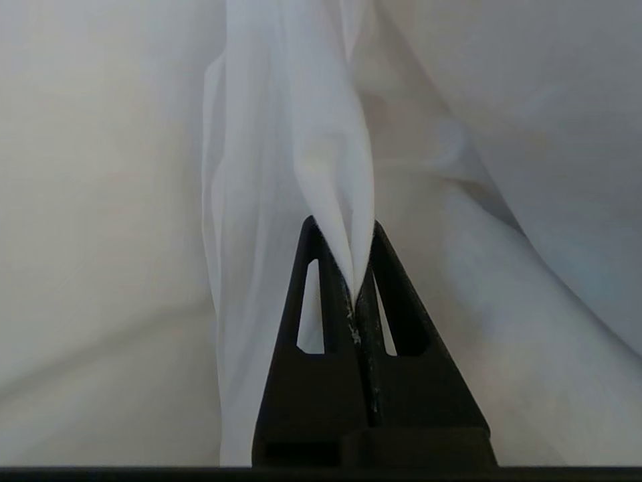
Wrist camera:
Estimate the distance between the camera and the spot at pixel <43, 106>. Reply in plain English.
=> Estimated at 152 millimeters.
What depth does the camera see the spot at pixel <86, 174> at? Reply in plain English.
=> 152 millimeters.
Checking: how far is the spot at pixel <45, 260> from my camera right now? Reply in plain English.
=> 140 millimeters or so.
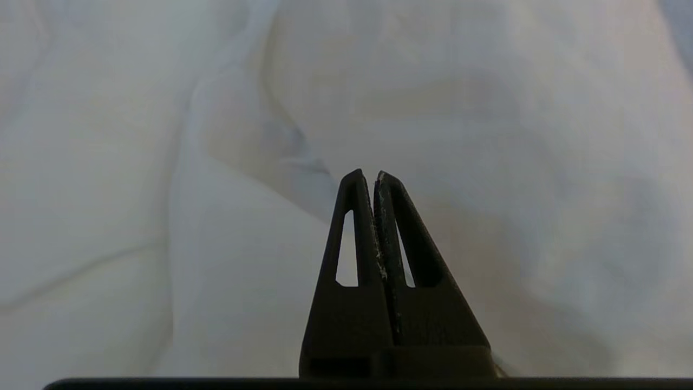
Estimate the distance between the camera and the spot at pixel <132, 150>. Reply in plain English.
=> Estimated at 240 millimeters.
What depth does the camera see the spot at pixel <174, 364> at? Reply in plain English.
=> 199 millimeters.
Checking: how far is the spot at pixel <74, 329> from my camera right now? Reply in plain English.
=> 190 millimeters or so.
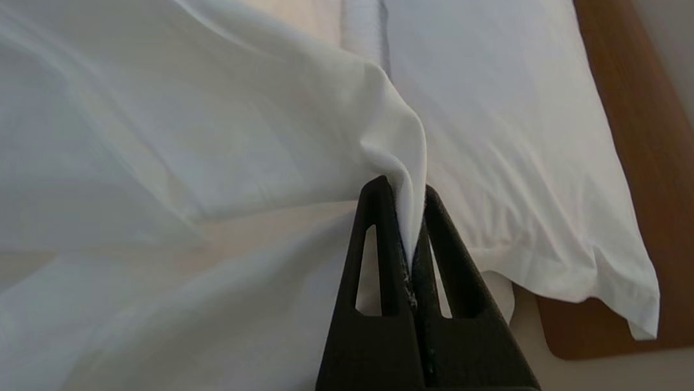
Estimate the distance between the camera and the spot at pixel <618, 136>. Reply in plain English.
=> Estimated at 650 millimeters.
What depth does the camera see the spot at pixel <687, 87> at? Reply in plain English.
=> 633 millimeters.
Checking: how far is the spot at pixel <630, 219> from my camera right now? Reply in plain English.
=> 542 millimeters or so.
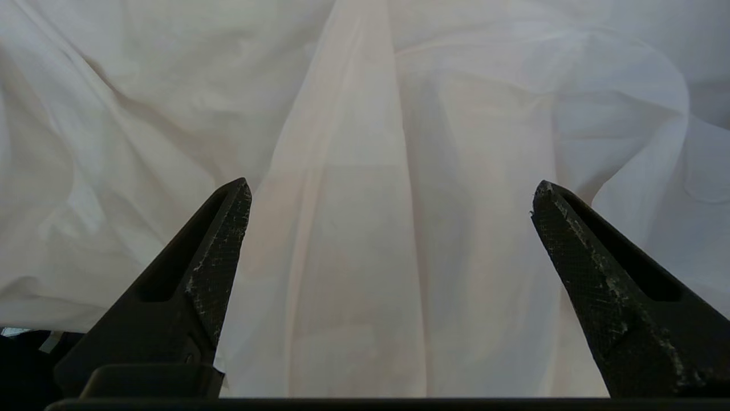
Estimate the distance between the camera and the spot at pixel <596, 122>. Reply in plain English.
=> Estimated at 183 millimeters.
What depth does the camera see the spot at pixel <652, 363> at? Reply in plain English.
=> 70 millimeters.
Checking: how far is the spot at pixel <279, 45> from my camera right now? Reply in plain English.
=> 200 millimeters or so.
